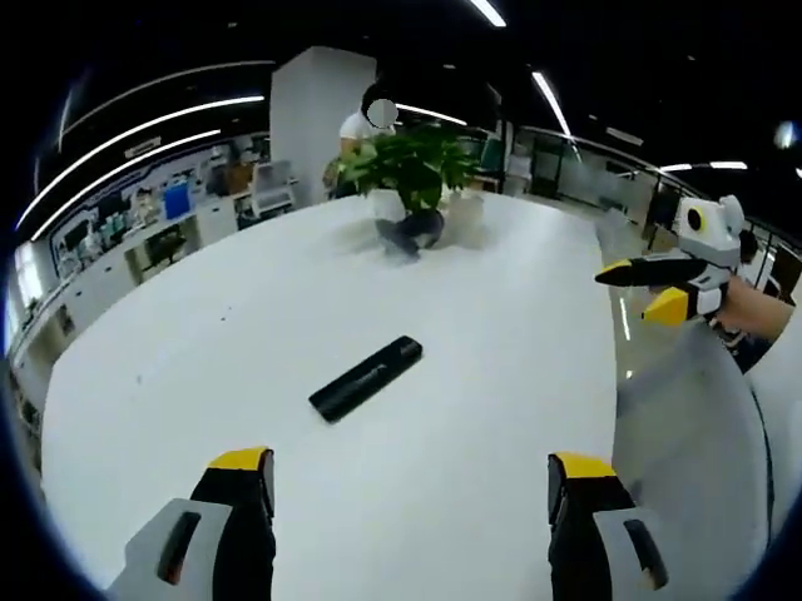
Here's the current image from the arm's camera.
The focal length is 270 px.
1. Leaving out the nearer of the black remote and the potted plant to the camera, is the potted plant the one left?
yes
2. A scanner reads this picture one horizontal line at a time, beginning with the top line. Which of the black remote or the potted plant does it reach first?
the potted plant
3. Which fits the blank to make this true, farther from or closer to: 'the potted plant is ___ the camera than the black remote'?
farther from
